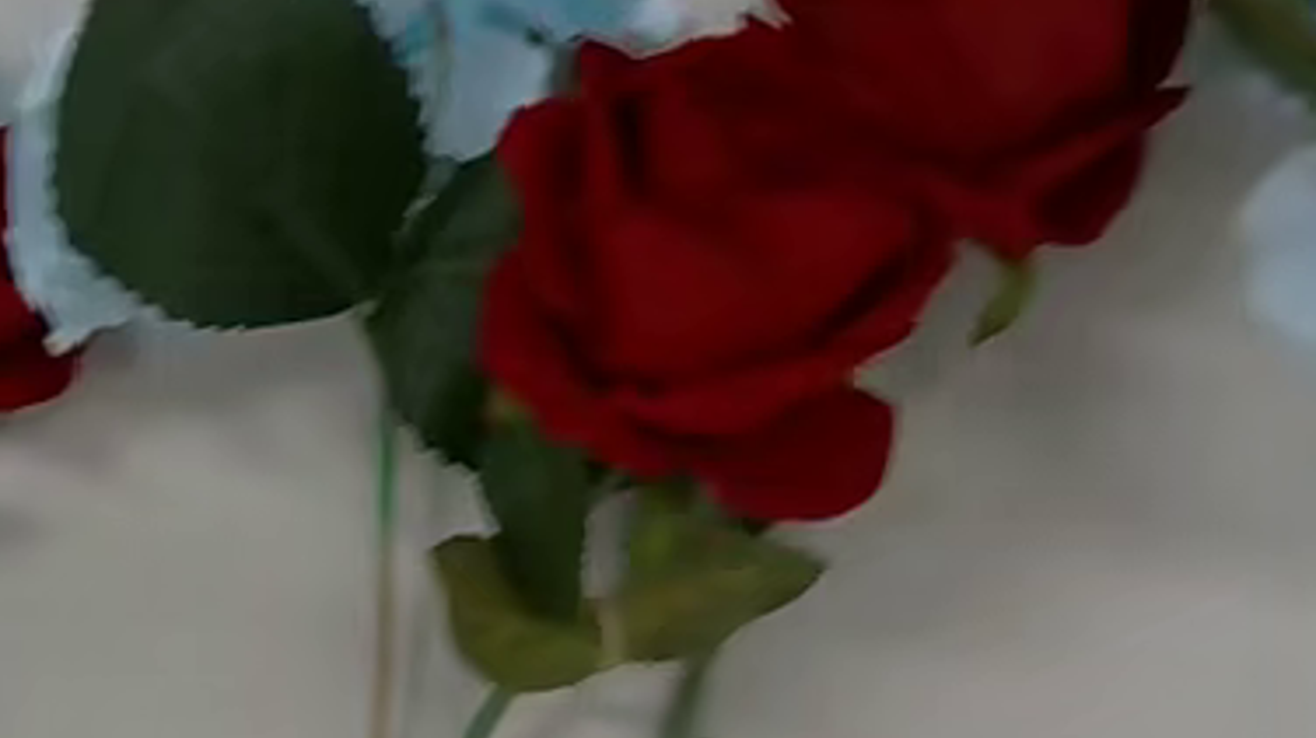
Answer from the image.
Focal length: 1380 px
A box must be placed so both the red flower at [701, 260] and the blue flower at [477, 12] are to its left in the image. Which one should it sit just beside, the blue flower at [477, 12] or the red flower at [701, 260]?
the red flower
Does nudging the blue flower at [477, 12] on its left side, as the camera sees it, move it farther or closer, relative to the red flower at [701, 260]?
closer
